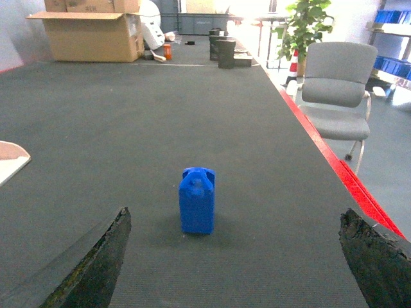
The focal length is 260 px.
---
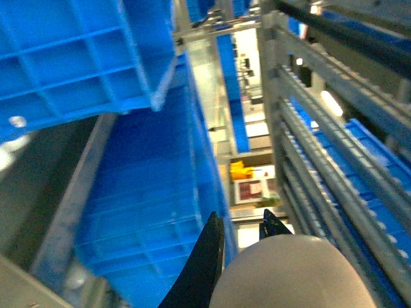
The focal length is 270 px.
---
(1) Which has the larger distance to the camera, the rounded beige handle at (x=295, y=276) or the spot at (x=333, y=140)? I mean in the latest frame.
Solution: The spot at (x=333, y=140) is deeper.
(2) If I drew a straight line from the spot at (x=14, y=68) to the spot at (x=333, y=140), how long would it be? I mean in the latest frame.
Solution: Roughly 64.9 cm in a straight line.
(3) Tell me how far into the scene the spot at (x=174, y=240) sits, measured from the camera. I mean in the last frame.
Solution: The depth is 32.9 cm.
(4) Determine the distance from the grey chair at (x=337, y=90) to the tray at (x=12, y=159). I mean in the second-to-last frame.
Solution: It comes to 180.6 cm.
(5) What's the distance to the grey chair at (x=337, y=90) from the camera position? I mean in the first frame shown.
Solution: It's roughly 172.3 cm from the lens.
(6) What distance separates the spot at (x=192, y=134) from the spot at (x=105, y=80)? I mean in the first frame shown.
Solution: 64.4 cm or so.
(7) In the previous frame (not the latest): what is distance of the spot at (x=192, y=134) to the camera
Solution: I'd estimate 65.6 cm.
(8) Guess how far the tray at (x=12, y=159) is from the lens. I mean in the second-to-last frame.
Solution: 52.5 cm, roughly.
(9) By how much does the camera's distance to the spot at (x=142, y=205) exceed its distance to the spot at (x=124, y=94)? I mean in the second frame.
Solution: The gap is 14.0 cm.
